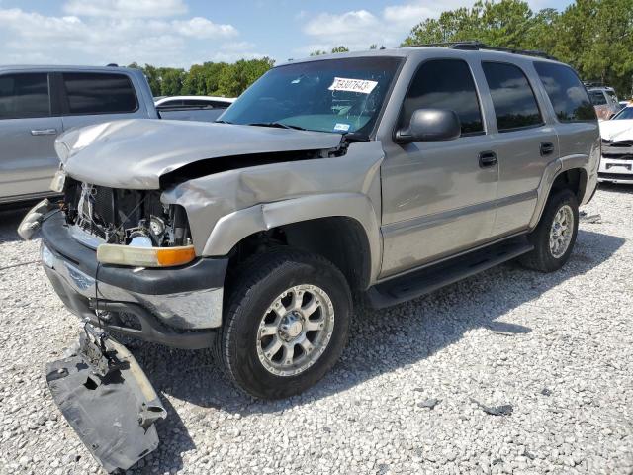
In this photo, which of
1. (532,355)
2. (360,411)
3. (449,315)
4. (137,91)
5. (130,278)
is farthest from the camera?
(137,91)

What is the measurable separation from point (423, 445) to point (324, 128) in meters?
1.86

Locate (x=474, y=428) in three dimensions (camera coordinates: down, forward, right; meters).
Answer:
(0.97, 2.61, 0.80)

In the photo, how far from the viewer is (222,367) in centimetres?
260

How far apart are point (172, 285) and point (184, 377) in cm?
101

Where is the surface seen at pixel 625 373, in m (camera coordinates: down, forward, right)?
(0.82, 3.11, 1.86)

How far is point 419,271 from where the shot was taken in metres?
3.63

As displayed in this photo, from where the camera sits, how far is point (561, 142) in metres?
4.48

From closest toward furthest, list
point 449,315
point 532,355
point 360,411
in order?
point 360,411
point 532,355
point 449,315

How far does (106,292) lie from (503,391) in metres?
2.21

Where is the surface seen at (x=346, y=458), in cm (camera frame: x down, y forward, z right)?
(103, 241, 14)

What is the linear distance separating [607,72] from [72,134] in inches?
1436

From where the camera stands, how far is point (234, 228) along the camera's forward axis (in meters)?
2.35

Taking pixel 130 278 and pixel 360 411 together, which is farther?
pixel 360 411

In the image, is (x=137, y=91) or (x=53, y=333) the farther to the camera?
(x=137, y=91)

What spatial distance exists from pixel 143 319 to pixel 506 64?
3.39 meters

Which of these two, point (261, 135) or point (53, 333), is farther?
point (53, 333)

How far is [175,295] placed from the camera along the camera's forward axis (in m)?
2.31

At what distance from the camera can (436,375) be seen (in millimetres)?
3096

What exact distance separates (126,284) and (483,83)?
2.86m

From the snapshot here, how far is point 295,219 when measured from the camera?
256 cm

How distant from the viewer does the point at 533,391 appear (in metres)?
2.94

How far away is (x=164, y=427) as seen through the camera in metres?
2.62
